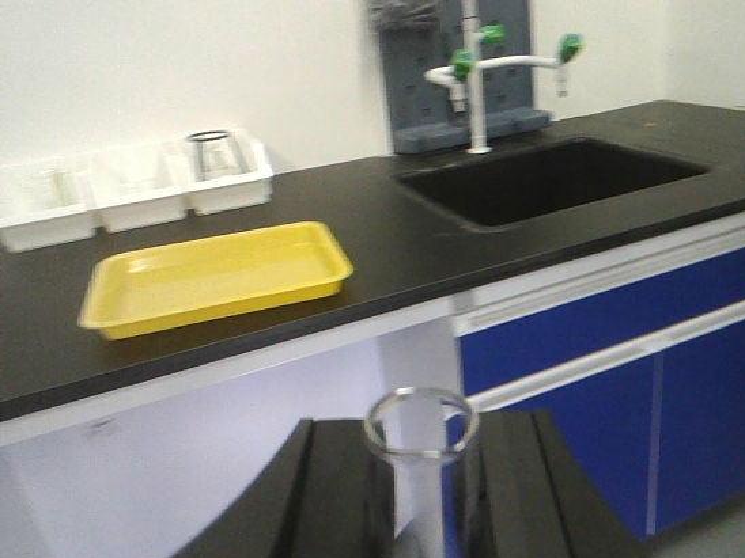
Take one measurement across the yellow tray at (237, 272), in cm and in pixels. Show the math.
Physical size ≈ 33.7 cm
Opposite edges: (85, 303), (342, 251)
Apparent size = √((342 - 85)² + (303 - 251)²) = 262 px
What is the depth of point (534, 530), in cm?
8.9
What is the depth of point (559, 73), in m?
1.383
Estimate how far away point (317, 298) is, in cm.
88.4
